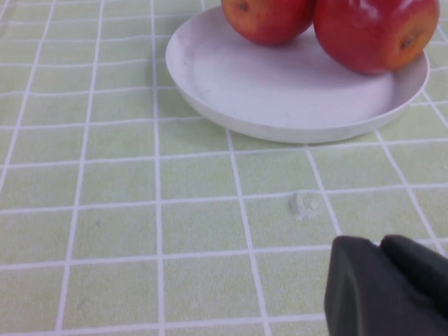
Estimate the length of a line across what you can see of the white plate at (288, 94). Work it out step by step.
Actual size ~ 16.7 cm
Edges: (166, 55), (403, 109)
Size in the image = sqrt((403 - 166)**2 + (109 - 55)**2) = 243 px
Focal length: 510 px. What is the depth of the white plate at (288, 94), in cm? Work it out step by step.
Depth = focal length * actual size / size in the image = 510 * 16.7 / 243 = 35.0 cm
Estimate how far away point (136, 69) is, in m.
0.405
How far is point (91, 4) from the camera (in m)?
0.497
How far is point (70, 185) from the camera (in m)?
0.310
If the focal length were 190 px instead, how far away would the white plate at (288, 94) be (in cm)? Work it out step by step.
Depth = focal length * actual size / size in the image = 190 * 16.7 / 243 = 13.1 cm
